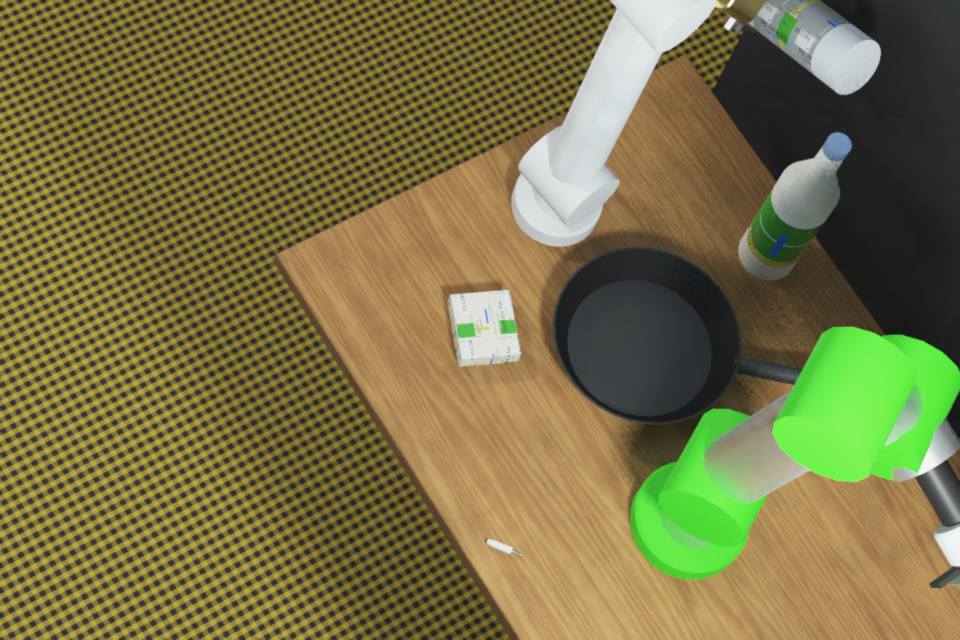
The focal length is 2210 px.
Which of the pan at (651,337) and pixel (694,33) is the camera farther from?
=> pixel (694,33)
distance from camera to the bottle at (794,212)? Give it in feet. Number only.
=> 8.8
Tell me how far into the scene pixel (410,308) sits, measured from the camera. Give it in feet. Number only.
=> 9.0
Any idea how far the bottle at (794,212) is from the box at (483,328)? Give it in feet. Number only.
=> 1.3
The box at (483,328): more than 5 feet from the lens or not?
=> Yes
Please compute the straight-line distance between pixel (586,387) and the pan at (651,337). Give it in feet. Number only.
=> 0.4
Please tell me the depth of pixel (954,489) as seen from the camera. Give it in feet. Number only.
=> 7.9
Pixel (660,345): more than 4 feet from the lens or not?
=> Yes
